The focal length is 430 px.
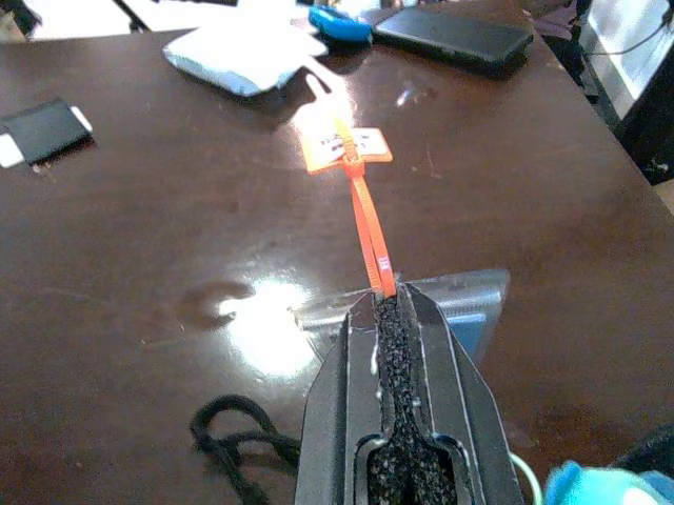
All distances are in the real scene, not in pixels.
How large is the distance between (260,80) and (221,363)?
0.27 m

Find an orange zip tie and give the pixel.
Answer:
(358, 200)

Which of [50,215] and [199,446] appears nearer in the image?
[199,446]

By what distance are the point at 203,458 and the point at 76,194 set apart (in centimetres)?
25.6

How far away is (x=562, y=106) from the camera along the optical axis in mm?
382

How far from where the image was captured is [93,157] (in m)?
0.38

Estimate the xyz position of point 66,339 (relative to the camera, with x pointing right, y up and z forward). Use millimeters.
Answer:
(-166, -54, 261)

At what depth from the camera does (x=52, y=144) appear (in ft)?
1.29

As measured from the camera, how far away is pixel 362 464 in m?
0.07

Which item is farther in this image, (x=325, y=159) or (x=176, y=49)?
(x=176, y=49)

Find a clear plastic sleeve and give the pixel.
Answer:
(463, 306)

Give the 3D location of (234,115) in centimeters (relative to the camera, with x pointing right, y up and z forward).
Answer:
(-10.0, 12.9, 40.9)

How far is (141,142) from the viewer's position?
0.39 m

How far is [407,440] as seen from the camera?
0.228 feet

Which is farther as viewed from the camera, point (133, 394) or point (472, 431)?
point (133, 394)

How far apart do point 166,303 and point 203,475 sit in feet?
0.36

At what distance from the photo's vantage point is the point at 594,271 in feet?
0.85

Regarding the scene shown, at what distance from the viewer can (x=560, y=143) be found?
349mm
